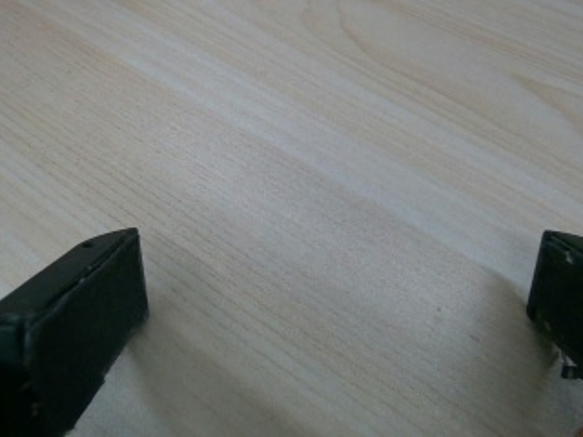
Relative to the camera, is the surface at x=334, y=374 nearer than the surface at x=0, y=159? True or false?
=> true
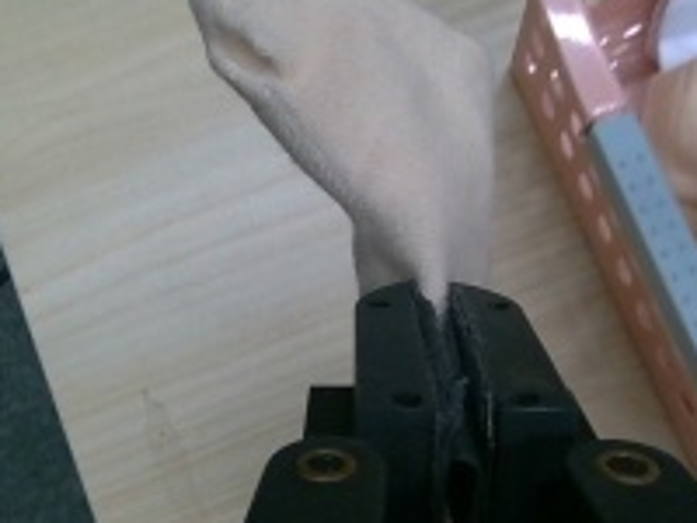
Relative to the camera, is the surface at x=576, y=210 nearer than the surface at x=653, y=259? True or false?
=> false
